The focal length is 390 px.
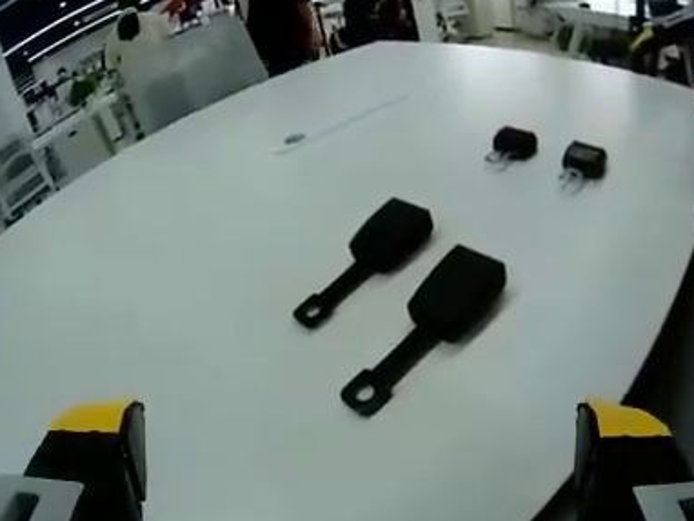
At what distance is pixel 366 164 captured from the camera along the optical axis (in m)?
0.516

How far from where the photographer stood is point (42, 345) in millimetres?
380

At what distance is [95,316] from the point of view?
40.1 centimetres

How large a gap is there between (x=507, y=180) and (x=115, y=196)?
2.324 feet

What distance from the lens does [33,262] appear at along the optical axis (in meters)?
0.561

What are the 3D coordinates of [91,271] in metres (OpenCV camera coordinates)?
(-0.378, 0.027, 0.481)

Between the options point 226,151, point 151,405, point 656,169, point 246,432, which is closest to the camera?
point 246,432

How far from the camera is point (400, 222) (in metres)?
0.354

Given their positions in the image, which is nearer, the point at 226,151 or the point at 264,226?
the point at 264,226

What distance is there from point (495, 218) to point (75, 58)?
657.8 cm

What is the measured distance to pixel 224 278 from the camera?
1.319 ft

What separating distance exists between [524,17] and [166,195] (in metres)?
4.840

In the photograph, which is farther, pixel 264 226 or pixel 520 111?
pixel 520 111

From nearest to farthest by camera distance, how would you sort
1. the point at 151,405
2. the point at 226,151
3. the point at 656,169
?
the point at 151,405 → the point at 656,169 → the point at 226,151

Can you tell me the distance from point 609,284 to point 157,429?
40.0cm

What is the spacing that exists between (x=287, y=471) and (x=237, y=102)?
0.949m

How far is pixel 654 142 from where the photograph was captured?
0.399 meters

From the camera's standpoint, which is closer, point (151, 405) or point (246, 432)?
point (246, 432)

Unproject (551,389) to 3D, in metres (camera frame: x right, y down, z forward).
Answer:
(0.140, 0.093, 0.230)

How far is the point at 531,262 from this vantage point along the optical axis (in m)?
0.316

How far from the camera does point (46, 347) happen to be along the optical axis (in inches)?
14.78

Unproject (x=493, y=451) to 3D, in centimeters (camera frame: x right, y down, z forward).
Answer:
(9.1, 12.5, 21.2)

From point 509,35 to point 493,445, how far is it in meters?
4.919
